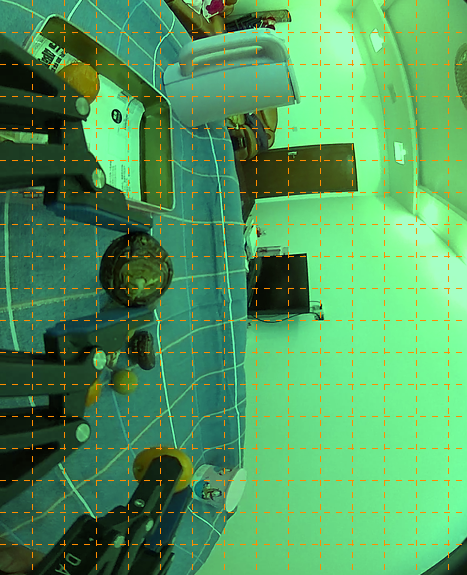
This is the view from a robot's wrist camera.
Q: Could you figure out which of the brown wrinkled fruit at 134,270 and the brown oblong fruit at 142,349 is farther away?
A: brown oblong fruit
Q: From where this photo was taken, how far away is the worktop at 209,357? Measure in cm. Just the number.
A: 42.5
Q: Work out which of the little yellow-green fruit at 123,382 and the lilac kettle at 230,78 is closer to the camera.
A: little yellow-green fruit
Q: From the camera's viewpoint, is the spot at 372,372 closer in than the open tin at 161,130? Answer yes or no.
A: no
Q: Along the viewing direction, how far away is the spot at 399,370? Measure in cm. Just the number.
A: 119.4
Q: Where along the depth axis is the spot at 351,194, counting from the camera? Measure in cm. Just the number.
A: 387.7
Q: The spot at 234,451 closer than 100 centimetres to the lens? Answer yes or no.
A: yes
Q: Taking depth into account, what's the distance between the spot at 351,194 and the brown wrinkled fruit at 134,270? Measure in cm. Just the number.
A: 465.4
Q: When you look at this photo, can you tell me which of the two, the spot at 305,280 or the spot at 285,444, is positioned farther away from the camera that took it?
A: spot at 305,280
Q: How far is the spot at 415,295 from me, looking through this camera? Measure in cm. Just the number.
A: 164.2
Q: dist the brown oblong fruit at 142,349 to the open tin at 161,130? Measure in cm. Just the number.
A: 25.1
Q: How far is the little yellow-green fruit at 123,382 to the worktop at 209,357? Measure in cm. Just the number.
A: 22.6
